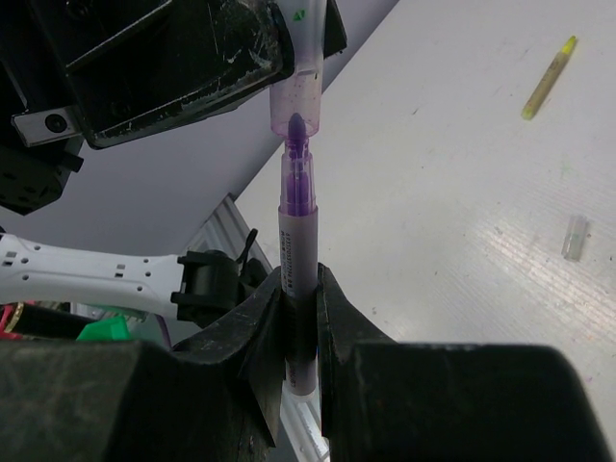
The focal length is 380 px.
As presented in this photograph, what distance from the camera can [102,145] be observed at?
0.12 metres

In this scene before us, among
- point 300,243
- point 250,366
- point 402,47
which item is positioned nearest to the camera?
point 250,366

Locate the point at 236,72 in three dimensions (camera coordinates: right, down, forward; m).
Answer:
(-0.018, -0.036, 0.086)

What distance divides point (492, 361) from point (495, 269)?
1.238ft

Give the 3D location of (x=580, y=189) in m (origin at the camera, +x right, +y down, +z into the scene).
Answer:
(0.249, -0.037, 0.352)

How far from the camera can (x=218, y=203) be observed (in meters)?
0.75

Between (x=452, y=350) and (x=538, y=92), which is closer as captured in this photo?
(x=452, y=350)

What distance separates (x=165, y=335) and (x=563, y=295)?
61.6 cm

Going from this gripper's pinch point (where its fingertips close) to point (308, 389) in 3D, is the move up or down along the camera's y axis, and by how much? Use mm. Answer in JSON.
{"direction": "down", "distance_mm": 37}

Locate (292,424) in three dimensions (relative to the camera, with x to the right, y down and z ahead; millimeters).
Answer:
(-28, 231, 443)

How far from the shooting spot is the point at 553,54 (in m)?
0.43

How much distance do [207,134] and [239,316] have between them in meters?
0.63

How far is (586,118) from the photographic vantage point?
1.229ft

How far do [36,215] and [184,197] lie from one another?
0.24 metres

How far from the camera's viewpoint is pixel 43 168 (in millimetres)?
217

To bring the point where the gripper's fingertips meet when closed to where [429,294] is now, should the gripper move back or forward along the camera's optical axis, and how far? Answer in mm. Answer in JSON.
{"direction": "forward", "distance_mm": 256}

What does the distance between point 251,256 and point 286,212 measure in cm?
53.7

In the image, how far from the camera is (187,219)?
0.74m

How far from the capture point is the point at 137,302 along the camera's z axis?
0.42m

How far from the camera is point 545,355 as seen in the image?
33 millimetres

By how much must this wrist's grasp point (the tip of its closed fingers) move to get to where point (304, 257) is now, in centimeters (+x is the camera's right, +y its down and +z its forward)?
(0.2, -1.0, -4.1)

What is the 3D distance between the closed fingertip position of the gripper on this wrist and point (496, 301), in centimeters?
28.0

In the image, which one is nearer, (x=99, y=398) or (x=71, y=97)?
(x=99, y=398)

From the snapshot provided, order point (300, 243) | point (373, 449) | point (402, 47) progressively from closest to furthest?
1. point (373, 449)
2. point (300, 243)
3. point (402, 47)

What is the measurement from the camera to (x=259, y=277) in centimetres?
58.1
